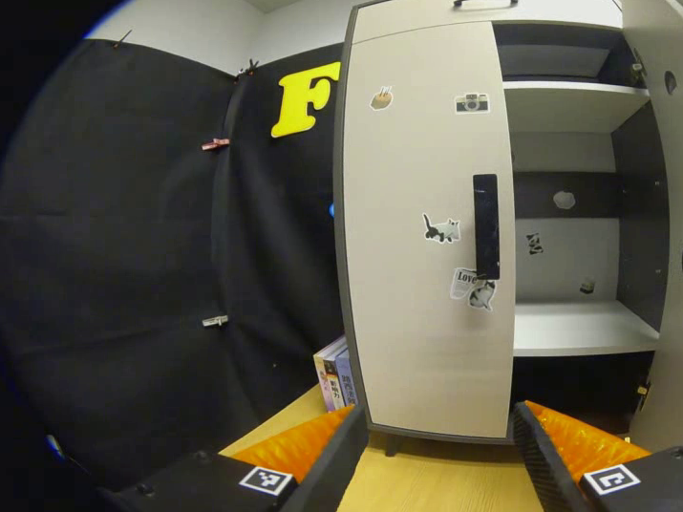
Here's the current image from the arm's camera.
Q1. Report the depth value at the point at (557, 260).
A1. About 54.5 centimeters

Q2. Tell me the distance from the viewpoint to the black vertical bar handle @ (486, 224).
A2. About 33.6 centimeters

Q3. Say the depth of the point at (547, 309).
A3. About 51.3 centimeters

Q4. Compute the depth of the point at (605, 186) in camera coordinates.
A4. About 46.2 centimeters

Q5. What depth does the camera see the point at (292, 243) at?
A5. About 102.7 centimeters

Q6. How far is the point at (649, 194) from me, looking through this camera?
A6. About 30.3 centimeters

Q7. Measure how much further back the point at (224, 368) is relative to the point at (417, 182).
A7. About 67.3 centimeters

